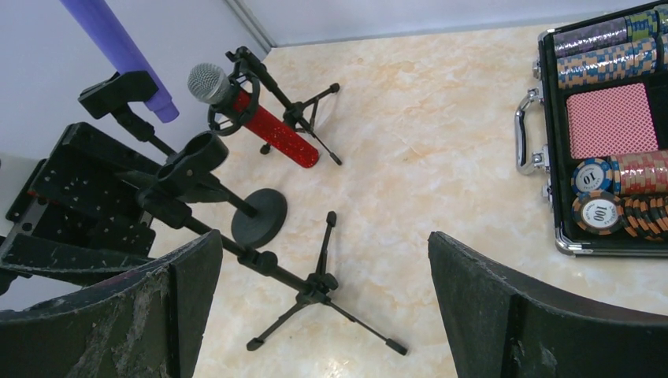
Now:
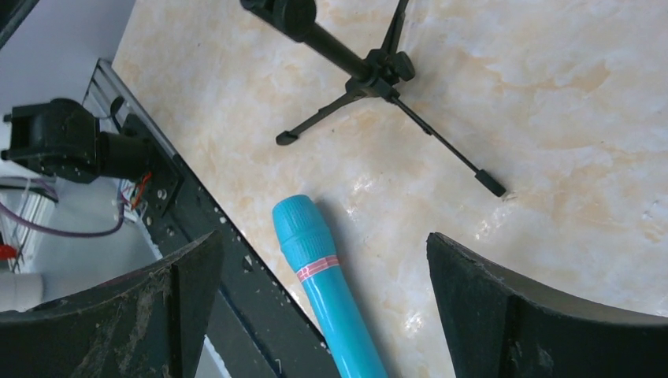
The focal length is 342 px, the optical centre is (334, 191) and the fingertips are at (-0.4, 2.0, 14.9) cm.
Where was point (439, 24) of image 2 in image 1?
[356, 264]
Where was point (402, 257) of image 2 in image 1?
out of view
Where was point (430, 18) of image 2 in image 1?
[351, 260]
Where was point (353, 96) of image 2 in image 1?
[301, 304]
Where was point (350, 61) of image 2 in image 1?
[297, 283]
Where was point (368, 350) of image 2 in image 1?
out of view
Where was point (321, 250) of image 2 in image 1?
out of view
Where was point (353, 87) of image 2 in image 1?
[301, 298]
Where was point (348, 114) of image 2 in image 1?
[301, 324]
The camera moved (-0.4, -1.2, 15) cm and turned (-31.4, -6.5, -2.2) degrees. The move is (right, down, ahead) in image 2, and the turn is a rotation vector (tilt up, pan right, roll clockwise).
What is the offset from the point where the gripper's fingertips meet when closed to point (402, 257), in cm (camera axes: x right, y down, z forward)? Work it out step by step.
In image 1: out of view, so can't triangulate
Depth ~ 27.1 cm
Right of the camera = (x - centre x) * depth / focal length = (402 - 334) * 27.1 / 342 = 5.4 cm
Down from the camera = (y - centre y) * depth / focal length = (257 - 191) * 27.1 / 342 = 5.2 cm
Offset = (right, down, depth) - fingertips = (5.4, 5.2, 27.1) - (-0.4, 2.0, 14.9) = (5.8, 3.2, 12.2) cm
Between the fingers? no
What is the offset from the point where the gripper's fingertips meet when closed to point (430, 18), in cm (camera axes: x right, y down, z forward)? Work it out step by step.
In image 1: (351, 260)
Lens distortion: small
Corrected for the turn = (351, 260) rotated by (31.4, 6.5, 2.2) degrees = (394, 68)
Shift in y = 68 - 18 = 50 px
Pixels from centre = 68 - 191 = -123 px
Depth = (focal length * move down - pixels from centre * move ahead) / shift = (342 * (-1.2) - (-123) * 15) / 50 = (-410.4 - (-1845)) / 50 = 1434.6 / 50 = 28.7 cm
Right of the camera ~ 8.1 cm
Down from the camera ~ -14.7 cm
Offset = (right, down, depth) - fingertips = (8.1, -14.7, 28.7) - (-0.4, 2.0, 14.9) = (8.5, -16.7, 13.8) cm
Between the fingers? no
